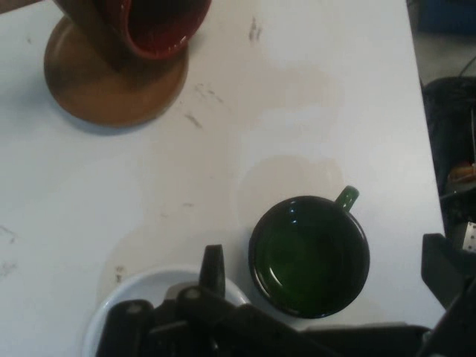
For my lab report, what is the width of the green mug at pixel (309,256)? Roughly 91 mm
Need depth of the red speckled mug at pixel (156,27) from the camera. Roughly 446 mm
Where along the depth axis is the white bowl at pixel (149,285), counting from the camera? Roughly 385 mm
